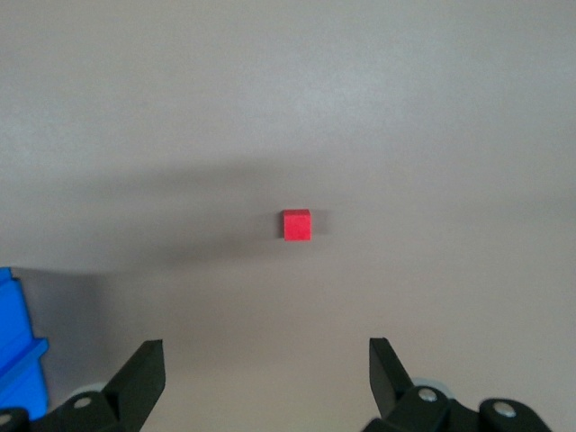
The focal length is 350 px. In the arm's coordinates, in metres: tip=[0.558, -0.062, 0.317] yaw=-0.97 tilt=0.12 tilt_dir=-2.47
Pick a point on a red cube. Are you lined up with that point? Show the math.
Red cube: at (297, 220)
Spot straight below the gripper: (277, 206)
Error right in the picture ~ 0.026 m
Error up in the picture ~ -0.012 m
Picture right, in the arm's axes = (cos(yaw), sin(yaw)) = (cos(-0.97), sin(-0.97)) = (0.565, -0.825)
Picture up, in the arm's axes = (-sin(yaw), cos(yaw)) = (0.825, 0.565)
Move = error right * picture right + error up * picture up = 0.026 * (0.565, -0.825) + (-0.012) * (0.825, 0.565) = (0.005, -0.028) m
Goal = tip + move = (0.558, -0.062) + (0.005, -0.028) = (0.563, -0.090) m
Distance to move = sqrt(0.005**2 + (-0.028)**2) = 0.028 m
Lined up (within 0.02 m)? 0.028 >= 0.02, so no
